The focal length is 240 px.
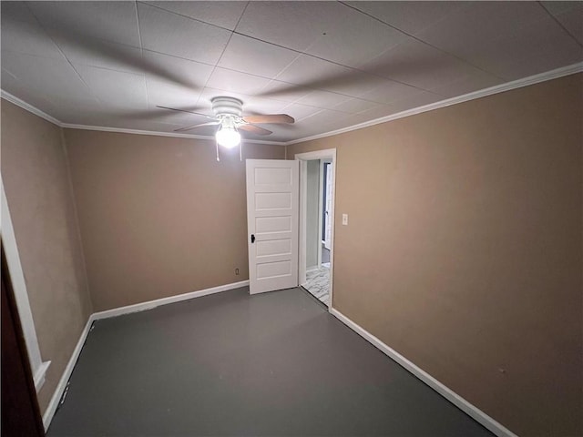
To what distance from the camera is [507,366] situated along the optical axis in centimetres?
160

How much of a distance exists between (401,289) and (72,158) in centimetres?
370

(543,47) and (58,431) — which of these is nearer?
(543,47)

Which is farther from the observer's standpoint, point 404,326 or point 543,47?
point 404,326

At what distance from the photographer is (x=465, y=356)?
1.82m

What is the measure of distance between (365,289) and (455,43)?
2.24 m

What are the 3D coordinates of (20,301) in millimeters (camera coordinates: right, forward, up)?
(-1717, 1518, -528)

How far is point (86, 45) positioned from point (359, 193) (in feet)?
7.64

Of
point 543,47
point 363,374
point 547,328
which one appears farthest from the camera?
point 363,374

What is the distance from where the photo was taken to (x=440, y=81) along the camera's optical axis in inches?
56.3

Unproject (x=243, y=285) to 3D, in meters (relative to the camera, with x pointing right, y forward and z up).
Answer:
(-0.77, 3.86, -1.08)

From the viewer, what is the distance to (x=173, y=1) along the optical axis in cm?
79

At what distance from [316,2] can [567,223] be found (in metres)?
1.69

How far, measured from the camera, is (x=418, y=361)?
215 cm

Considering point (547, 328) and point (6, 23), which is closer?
point (6, 23)

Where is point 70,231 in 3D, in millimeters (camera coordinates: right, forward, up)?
(-2313, 2508, -138)

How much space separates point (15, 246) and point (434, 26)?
8.47 feet

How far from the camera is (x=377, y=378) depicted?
2.13 m

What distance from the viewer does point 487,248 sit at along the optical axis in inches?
64.9

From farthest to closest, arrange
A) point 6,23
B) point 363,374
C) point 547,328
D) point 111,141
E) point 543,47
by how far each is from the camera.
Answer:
1. point 111,141
2. point 363,374
3. point 547,328
4. point 543,47
5. point 6,23

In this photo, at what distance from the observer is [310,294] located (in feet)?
12.0

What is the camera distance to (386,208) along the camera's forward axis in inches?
92.1

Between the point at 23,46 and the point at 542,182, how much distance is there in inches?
107
